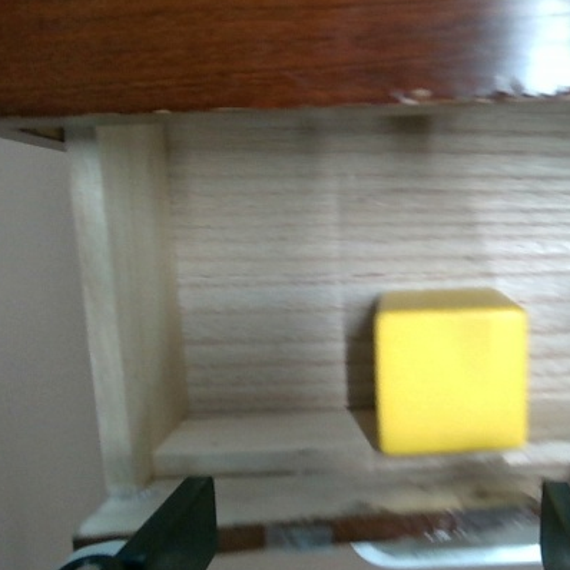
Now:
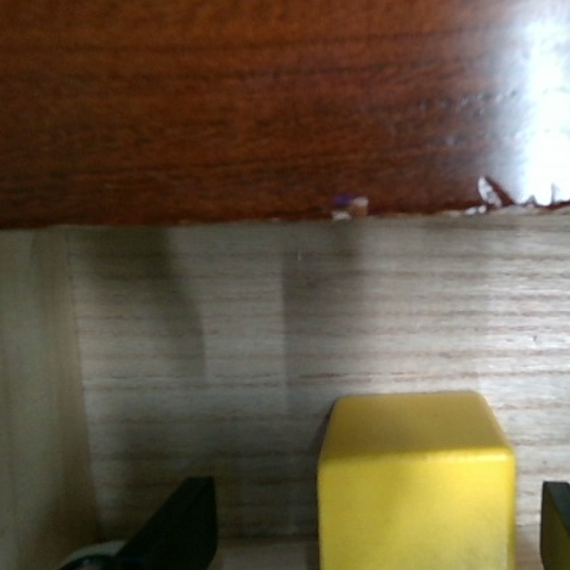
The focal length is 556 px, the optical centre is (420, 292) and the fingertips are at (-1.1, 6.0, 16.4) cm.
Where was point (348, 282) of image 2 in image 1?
[390, 198]
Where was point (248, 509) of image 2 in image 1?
[308, 386]
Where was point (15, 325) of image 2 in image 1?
[140, 221]
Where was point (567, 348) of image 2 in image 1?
[568, 253]
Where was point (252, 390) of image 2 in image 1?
[312, 287]
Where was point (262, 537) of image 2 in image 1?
[320, 408]
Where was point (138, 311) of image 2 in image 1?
[222, 222]
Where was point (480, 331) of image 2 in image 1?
[496, 238]
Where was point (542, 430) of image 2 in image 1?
[547, 321]
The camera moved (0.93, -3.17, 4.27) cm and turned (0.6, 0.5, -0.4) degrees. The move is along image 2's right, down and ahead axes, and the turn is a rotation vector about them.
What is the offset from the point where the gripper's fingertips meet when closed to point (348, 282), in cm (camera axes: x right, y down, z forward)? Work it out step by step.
Match in image 1: (390, 198)
Lens distortion: small
Corrected for the turn = (390, 198) rotated by (-0.6, -0.5, 0.4) degrees = (386, 204)
Disparity in y = 204 - 282 = -78 px
Pixels from centre = 204 - 292 = -88 px
Depth = (focal length · move down - pixels from centre · move ahead) / disparity = (556 · (-3.17) - (-88) · 4.27) / (-78) = (-1762.52 - (-375.76)) / (-78) = -1386.76 / (-78) = 17.8 cm
Right of the camera = (x - centre x) · depth / focal length = (348 - 420) · 17.8 / 556 = -2.3 cm
Down from the camera = (y - centre y) · depth / focal length = (282 - 292) · 17.8 / 556 = -0.3 cm
Offset = (right, down, depth) - fingertips = (-2.3, -0.3, 17.8) - (-1.1, 6.0, 16.4) = (-1.2, -6.3, 1.4) cm
Between the fingers? no
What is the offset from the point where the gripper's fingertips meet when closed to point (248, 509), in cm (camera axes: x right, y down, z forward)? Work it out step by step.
Match in image 1: (308, 386)
Lens distortion: small
Corrected for the turn = (308, 386) rotated by (-0.6, -0.5, 0.4) degrees = (302, 391)
Disparity in y = 391 - 509 = -118 px
Pixels from centre = 391 - 292 = 99 px
Depth = (focal length · move down - pixels from centre · move ahead) / disparity = (556 · (-3.17) - 99 · 4.27) / (-118) = (-1762.52 - 422.73) / (-118) = -2185.25 / (-118) = 18.5 cm
Right of the camera = (x - centre x) · depth / focal length = (248 - 420) · 18.5 / 556 = -5.7 cm
Down from the camera = (y - centre y) · depth / focal length = (509 - 292) · 18.5 / 556 = 7.2 cm
Offset = (right, down, depth) - fingertips = (-5.7, 7.2, 18.5) - (-1.1, 6.0, 16.4) = (-4.6, 1.2, 2.1) cm
Between the fingers? no
